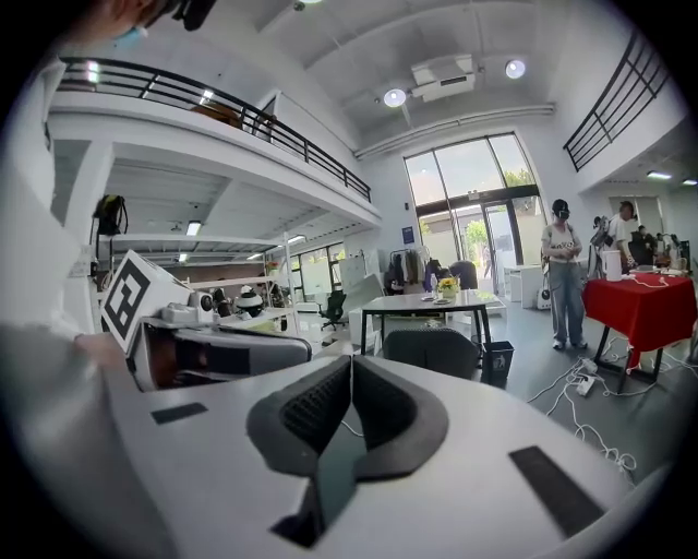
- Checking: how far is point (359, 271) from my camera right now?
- ~4.80m
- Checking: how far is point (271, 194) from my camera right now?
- ~2.58m
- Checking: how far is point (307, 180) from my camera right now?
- ~2.33m
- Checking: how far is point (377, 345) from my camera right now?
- ~2.05m
